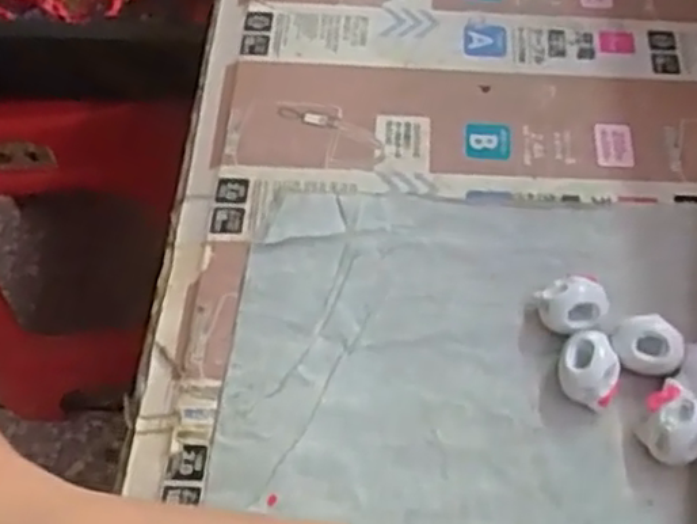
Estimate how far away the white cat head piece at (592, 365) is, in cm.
32.0
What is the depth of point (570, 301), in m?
0.321
